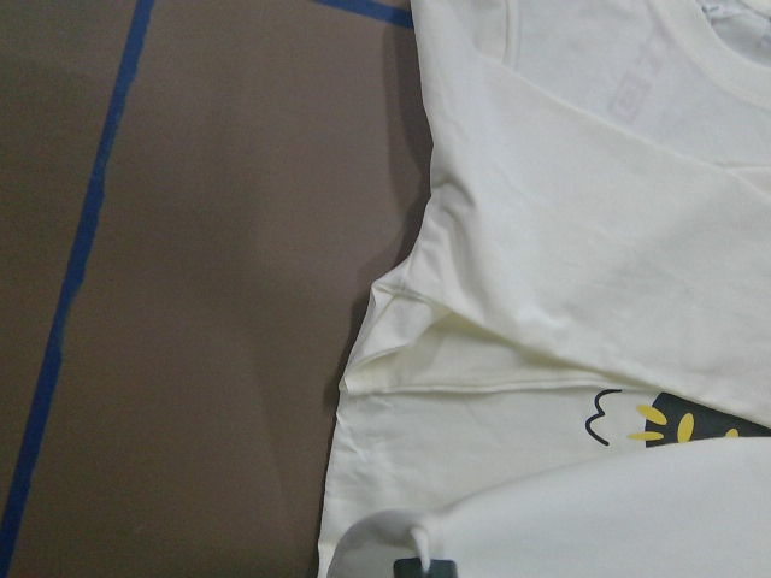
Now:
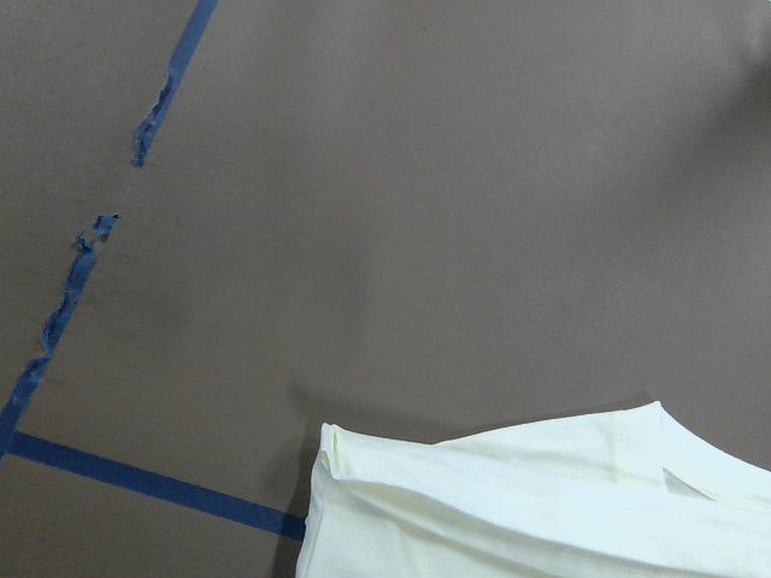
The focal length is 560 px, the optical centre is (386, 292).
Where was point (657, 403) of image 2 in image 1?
out of view
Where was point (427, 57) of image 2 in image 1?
out of view
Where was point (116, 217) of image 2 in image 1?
out of view
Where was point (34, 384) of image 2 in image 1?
out of view
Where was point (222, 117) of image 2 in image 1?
out of view
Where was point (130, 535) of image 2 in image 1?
[268, 17]
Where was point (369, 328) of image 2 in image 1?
out of view
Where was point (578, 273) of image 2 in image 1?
out of view
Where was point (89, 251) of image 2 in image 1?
out of view
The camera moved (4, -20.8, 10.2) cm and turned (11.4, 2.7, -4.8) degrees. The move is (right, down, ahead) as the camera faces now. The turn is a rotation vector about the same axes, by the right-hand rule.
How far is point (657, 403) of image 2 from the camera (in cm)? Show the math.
In image 1: out of view, so can't triangulate
Depth by eye ≈ 29.8 cm
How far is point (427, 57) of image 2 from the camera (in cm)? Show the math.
In image 1: out of view, so can't triangulate
Depth by eye ≈ 33.0 cm
